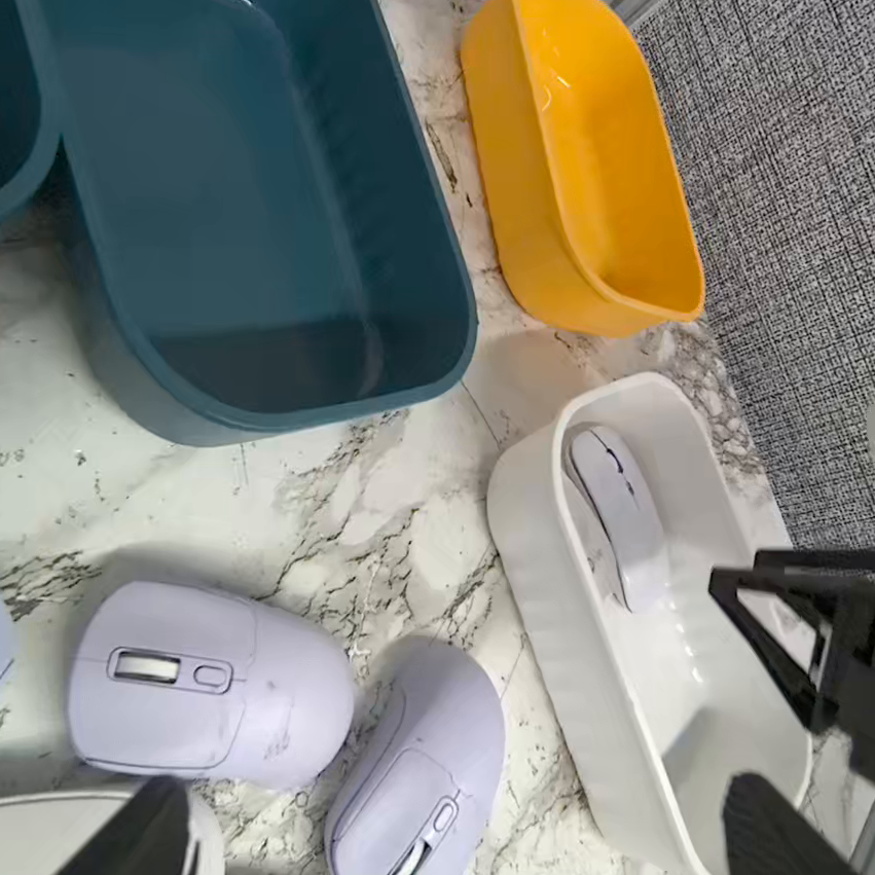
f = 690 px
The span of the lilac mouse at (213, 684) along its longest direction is 9.5 cm.
